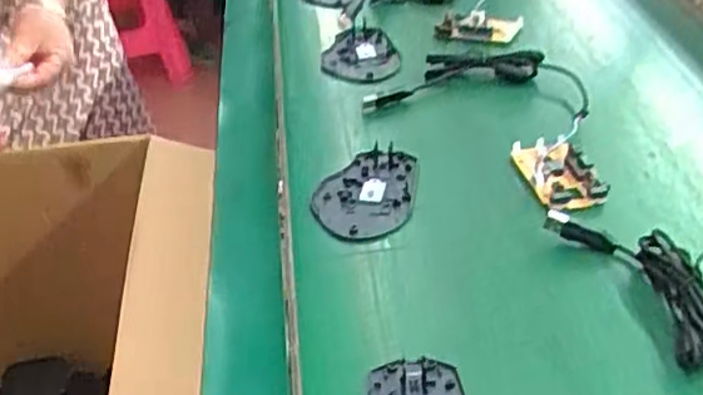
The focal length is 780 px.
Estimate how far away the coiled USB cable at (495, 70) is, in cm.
68.3
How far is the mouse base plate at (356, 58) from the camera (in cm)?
75.6
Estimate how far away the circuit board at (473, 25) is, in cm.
77.4
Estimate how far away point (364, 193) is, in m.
0.58
